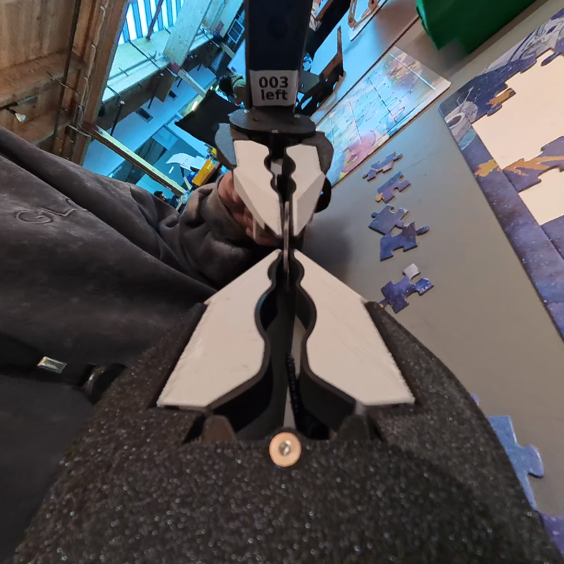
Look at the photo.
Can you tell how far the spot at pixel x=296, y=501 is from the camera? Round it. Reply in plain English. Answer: Estimated at 5 centimeters.
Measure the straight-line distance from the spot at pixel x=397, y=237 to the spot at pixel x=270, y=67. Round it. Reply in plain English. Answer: Roughly 17 centimeters.
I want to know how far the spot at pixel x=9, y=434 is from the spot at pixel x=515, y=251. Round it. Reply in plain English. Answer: About 32 centimeters.
